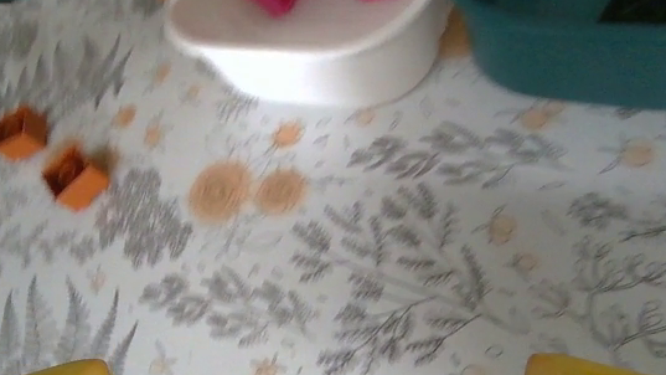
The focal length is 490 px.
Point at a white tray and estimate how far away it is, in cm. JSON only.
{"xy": [342, 51], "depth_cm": 22.0}
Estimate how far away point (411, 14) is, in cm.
21.4
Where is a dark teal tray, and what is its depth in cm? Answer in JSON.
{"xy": [538, 41], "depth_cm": 19.2}
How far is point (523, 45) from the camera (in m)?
0.199
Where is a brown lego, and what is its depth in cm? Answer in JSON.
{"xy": [20, 129], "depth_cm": 36.2}
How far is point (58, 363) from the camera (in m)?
0.279
